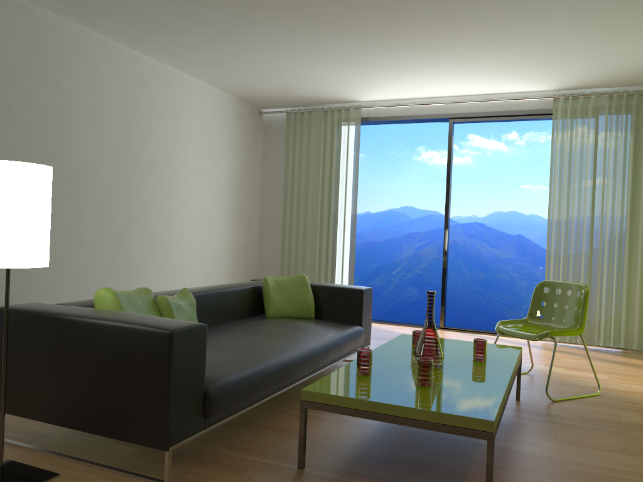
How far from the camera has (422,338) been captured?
296 cm

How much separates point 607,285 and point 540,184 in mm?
6614

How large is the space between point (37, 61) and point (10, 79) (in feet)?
0.95

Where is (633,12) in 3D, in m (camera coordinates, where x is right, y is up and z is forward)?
(2.13, 1.56, 3.80)

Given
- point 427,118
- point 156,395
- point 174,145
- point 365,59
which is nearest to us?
point 156,395

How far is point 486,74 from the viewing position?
534 centimetres

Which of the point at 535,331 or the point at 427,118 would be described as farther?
the point at 427,118

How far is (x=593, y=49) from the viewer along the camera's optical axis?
456cm

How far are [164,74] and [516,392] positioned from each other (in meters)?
4.26

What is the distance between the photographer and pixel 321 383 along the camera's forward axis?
253cm

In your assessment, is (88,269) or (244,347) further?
(88,269)

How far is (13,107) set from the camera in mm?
3987

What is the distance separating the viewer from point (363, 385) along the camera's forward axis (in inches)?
99.7

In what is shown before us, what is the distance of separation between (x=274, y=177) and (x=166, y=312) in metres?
4.38

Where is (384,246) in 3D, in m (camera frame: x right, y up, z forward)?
(1.43, -0.12, 12.61)

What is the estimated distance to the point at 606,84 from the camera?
18.0ft

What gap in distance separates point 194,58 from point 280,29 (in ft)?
3.94

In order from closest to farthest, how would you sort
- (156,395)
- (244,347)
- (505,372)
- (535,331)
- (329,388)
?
(156,395) → (329,388) → (505,372) → (244,347) → (535,331)

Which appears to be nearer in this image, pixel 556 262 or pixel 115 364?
pixel 115 364

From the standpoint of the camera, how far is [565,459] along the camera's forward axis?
2.65 m

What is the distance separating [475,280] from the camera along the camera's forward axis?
12.2 meters

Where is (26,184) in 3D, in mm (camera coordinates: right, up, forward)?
(-1100, 210, 2078)

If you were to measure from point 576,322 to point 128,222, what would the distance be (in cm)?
382
